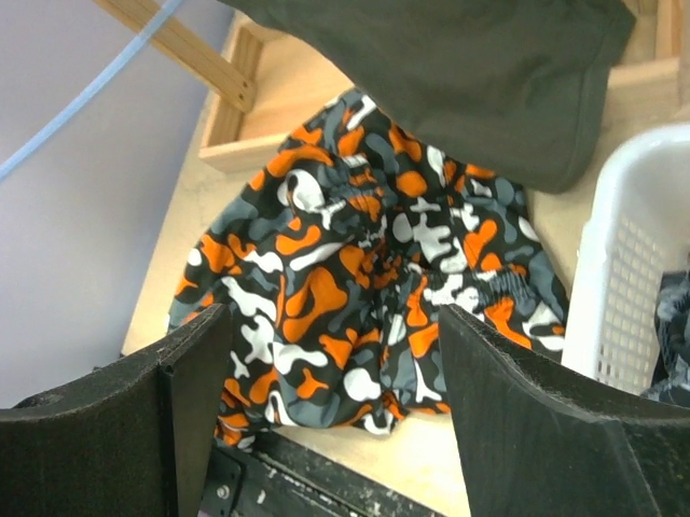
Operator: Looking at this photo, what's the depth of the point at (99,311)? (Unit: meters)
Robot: Looks like 0.766 meters.
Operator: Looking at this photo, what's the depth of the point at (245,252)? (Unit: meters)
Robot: Looks like 0.427 meters.
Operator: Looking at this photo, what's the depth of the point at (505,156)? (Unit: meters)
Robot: Looks like 0.355 meters.
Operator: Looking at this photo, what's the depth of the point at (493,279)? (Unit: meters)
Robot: Looks like 0.370 meters.
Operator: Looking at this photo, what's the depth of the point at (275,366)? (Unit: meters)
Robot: Looks like 0.413 meters.
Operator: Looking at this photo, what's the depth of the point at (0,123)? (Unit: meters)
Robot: Looks like 0.637 meters.
